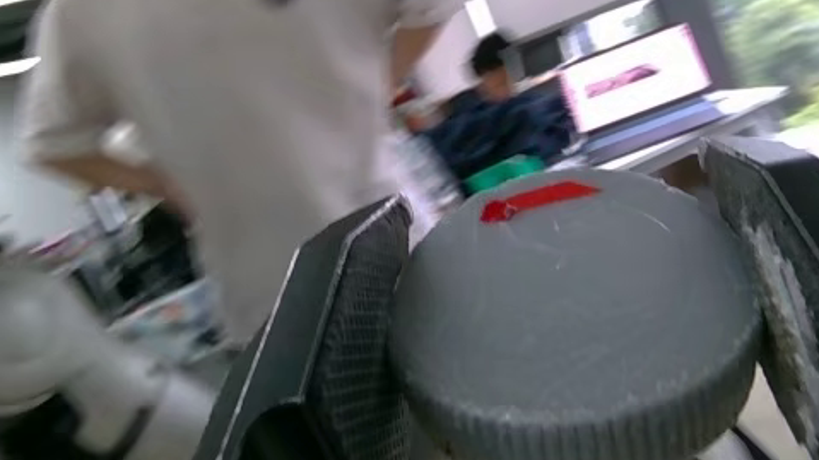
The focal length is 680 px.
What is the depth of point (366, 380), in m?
0.078
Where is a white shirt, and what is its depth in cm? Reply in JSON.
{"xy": [229, 38], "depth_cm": 95.8}
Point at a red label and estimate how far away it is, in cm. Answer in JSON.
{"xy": [503, 209], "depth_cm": 9.9}
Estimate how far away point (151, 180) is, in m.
1.053
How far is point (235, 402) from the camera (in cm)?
6.6
